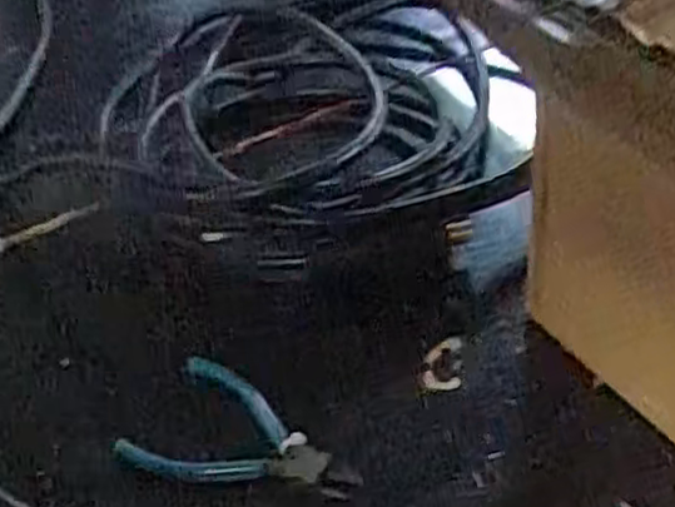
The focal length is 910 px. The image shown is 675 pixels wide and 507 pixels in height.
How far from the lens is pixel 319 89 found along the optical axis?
0.660 m

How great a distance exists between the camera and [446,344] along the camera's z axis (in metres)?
0.494

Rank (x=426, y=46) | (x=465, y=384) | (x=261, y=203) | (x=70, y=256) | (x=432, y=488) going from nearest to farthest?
(x=432, y=488) → (x=465, y=384) → (x=261, y=203) → (x=70, y=256) → (x=426, y=46)

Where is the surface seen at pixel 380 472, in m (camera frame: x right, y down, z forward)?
(0.021, 0.107, 0.435)

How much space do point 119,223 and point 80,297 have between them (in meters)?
0.066

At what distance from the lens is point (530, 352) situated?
0.480 metres

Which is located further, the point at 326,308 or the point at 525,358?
the point at 326,308

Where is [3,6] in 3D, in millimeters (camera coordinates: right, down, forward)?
(-322, -236, 925)

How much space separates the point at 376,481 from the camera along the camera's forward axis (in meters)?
0.433

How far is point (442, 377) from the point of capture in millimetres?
483

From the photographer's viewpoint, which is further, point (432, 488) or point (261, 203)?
point (261, 203)

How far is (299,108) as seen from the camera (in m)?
0.670

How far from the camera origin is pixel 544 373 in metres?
0.469

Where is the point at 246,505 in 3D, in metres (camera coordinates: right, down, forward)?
(-0.044, 0.121, 0.430)

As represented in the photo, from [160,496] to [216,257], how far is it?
6.76 inches

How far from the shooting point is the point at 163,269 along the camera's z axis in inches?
22.82

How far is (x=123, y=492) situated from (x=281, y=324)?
174 millimetres

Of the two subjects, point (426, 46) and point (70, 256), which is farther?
point (426, 46)

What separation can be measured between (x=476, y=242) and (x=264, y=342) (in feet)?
0.505

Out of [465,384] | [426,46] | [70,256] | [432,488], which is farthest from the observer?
[426,46]

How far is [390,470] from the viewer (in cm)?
43.5

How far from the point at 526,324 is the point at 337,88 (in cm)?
23.3

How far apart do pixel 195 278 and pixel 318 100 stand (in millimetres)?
165
